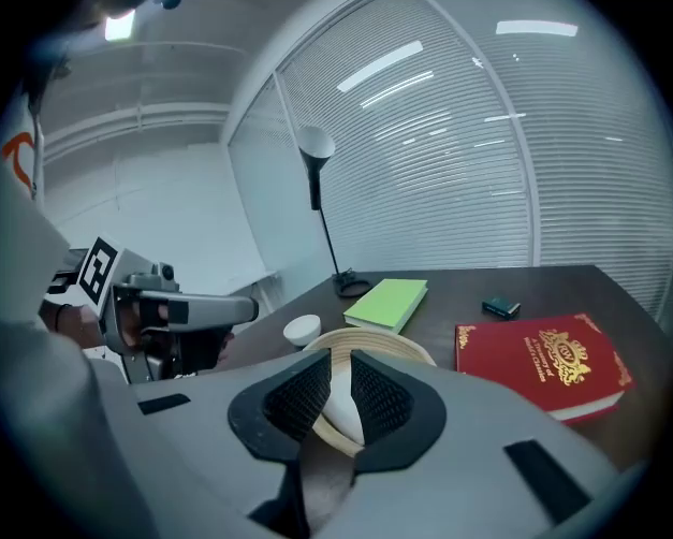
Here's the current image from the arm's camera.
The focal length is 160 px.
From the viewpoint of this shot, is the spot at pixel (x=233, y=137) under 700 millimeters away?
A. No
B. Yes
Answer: A
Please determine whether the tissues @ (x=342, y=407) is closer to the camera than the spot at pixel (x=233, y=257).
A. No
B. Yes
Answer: B
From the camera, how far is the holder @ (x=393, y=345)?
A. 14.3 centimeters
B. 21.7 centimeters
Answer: B
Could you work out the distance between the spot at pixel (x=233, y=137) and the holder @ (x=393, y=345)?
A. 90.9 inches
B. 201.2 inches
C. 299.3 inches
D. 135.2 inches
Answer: A
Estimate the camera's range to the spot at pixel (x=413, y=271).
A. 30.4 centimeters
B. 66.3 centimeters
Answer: B
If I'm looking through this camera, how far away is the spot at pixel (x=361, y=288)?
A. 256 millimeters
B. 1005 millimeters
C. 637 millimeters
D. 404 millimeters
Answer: C
